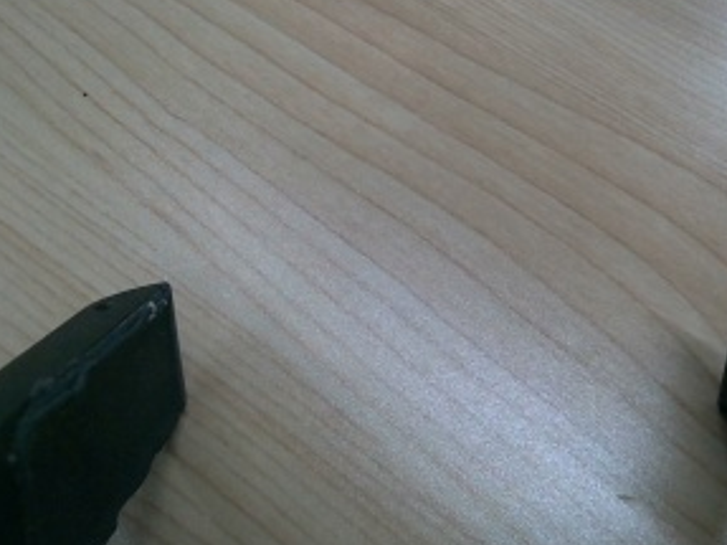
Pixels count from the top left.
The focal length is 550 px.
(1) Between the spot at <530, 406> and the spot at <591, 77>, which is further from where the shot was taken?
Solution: The spot at <591, 77>
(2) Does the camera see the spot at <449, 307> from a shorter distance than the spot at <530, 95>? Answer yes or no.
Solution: Yes
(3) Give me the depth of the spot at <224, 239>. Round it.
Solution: 4 inches
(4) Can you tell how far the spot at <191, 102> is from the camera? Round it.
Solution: 5 inches
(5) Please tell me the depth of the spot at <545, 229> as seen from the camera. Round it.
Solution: 4 inches
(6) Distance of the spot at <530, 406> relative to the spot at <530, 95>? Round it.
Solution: 3 inches
